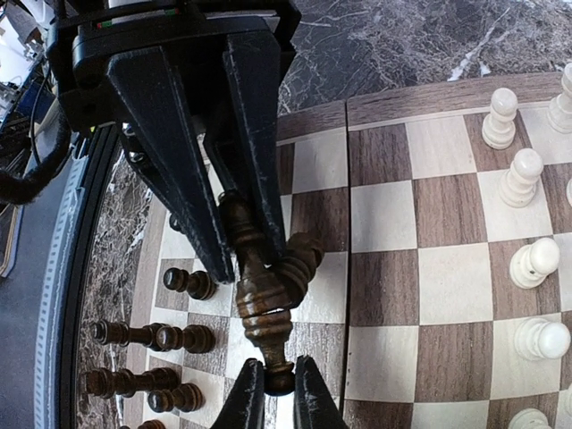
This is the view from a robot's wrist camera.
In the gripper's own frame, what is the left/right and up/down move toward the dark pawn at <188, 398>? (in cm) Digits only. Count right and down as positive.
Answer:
[-4.5, 5.2]
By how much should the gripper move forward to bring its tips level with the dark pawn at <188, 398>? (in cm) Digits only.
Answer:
1.6
